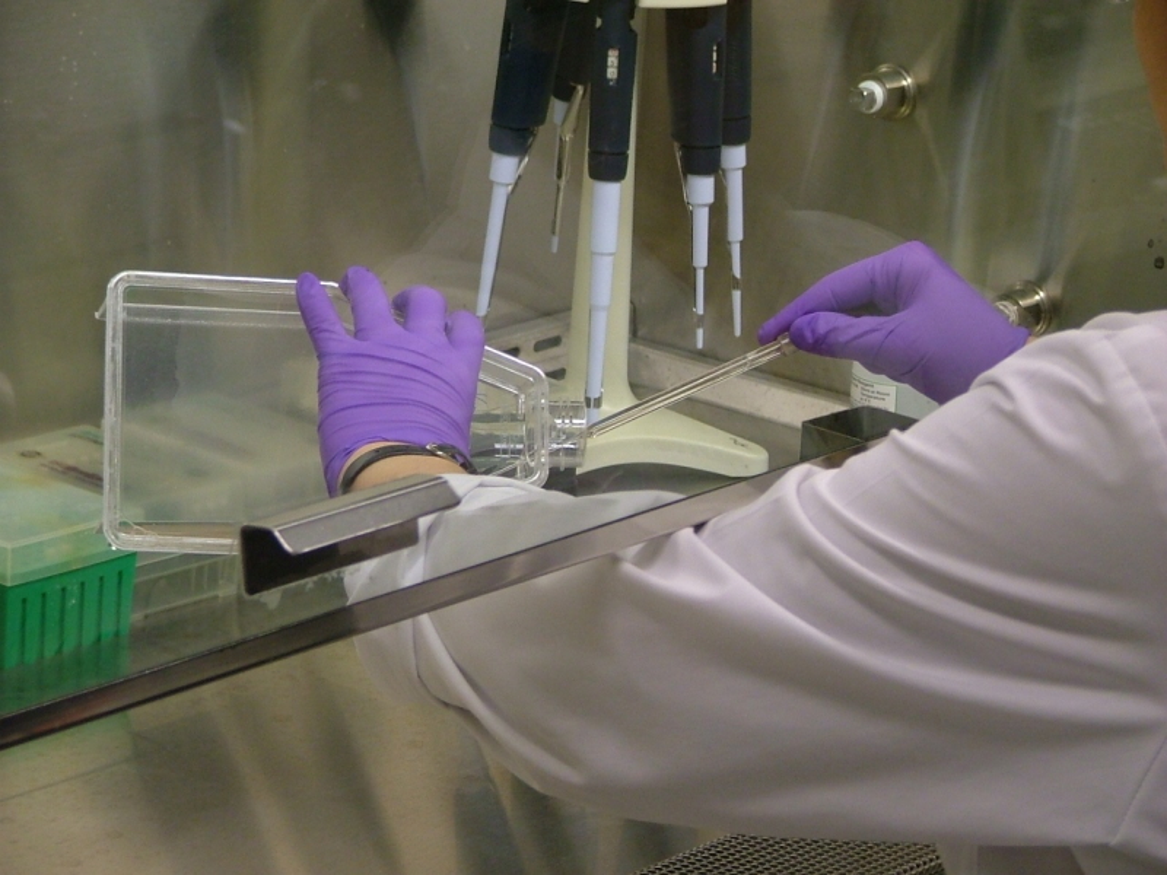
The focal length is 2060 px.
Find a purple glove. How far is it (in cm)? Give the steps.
Pixel: (909, 325)
Endpoints: (786, 305), (1023, 340)
Size in pixels = √((1023 − 786)² + (340 − 305)²) = 240 px
Actual size ≈ 13.9 cm
Depth = focal length × actual size / size in pixels = 2060 × 13.9 / 240 = 119.3 cm
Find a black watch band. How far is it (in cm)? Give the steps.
Pixel: (401, 451)
Endpoints: (344, 470), (467, 455)
Size in pixels = √((467 − 344)² + (470 − 455)²) = 124 px
Actual size ≈ 5.6 cm
Depth = focal length × actual size / size in pixels = 2060 × 5.6 / 124 = 93.0 cm
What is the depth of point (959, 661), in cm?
92.2
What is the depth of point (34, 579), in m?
0.87
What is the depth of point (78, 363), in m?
1.22
